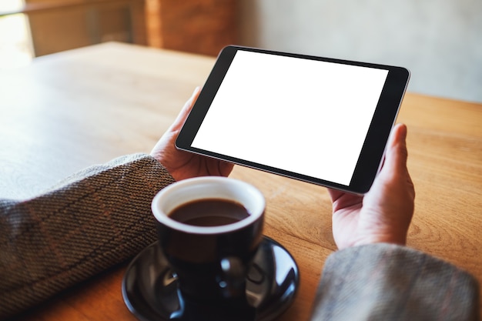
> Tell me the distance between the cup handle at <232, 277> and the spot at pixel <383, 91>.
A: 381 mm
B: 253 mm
B: 253 mm
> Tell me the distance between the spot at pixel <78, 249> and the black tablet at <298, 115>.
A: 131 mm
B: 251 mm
B: 251 mm
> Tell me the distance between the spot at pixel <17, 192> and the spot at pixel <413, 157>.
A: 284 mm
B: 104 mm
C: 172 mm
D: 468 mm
D: 468 mm
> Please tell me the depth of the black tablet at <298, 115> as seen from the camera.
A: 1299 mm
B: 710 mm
B: 710 mm
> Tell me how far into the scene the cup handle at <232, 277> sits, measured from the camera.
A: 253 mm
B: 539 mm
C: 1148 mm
B: 539 mm
